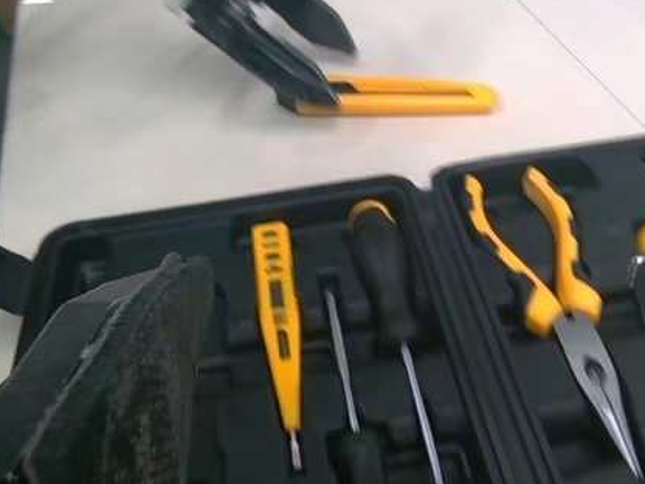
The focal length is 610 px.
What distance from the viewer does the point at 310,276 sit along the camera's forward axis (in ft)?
0.97

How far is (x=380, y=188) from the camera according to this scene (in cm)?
32.3

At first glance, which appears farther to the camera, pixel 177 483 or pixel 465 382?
pixel 465 382

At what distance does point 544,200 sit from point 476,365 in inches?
4.14

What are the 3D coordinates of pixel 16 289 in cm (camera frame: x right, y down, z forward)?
(-13.8, 2.1, 28.9)

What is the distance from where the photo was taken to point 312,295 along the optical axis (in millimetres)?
287

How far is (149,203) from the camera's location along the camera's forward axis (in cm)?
35.8

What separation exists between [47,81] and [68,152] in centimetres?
8.5

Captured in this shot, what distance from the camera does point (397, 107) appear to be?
0.40 meters

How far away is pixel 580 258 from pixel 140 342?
10.05 inches

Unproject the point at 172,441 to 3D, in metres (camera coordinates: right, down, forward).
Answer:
(-0.019, 0.025, 0.079)

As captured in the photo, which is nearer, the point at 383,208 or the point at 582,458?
the point at 582,458

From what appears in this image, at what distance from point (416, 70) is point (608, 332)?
246 mm

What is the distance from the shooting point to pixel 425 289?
0.919ft

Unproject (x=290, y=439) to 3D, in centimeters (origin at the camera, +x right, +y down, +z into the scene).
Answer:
(-1.2, 7.8, 24.4)

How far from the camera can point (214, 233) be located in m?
0.32

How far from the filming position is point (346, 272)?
0.970 ft

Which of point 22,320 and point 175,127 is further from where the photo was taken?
point 175,127

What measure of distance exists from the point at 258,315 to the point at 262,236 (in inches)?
1.75

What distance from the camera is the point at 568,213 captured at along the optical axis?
296mm

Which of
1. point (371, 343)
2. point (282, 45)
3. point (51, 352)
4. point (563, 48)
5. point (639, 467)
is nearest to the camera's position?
point (51, 352)

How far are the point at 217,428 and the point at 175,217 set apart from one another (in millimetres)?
116

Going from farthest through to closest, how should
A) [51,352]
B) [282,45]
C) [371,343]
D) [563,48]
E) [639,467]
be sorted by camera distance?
1. [563,48]
2. [282,45]
3. [371,343]
4. [639,467]
5. [51,352]
